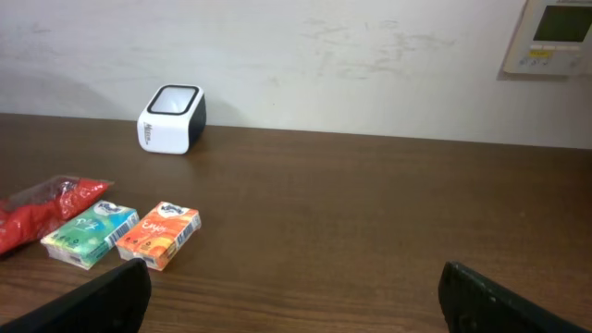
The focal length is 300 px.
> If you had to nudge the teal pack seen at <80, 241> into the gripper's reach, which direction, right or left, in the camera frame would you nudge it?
right
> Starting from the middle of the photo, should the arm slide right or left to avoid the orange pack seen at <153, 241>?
right
